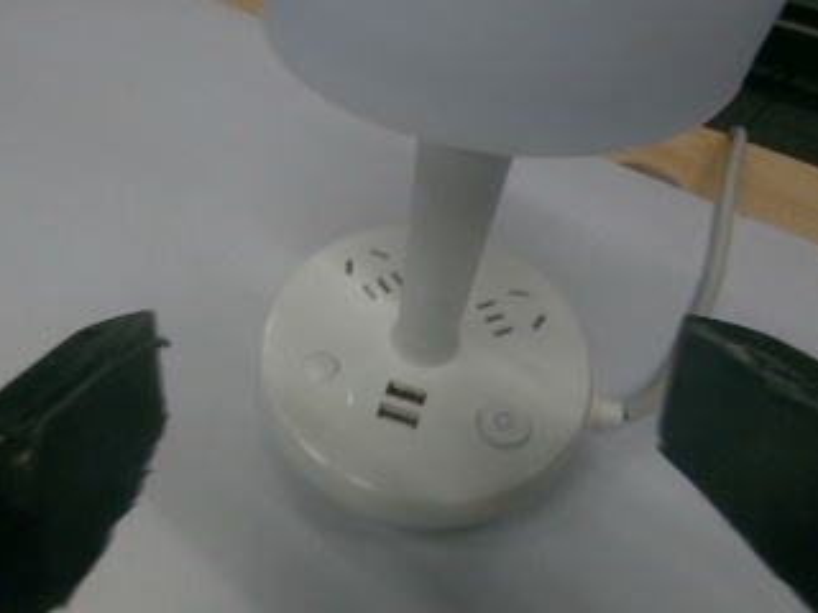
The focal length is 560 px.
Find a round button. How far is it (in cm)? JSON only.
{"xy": [504, 422], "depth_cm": 17.7}
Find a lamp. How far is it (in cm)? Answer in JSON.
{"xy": [425, 361], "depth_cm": 18.8}
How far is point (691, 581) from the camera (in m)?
0.179
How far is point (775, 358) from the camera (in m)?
0.073
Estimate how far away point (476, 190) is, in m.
0.132
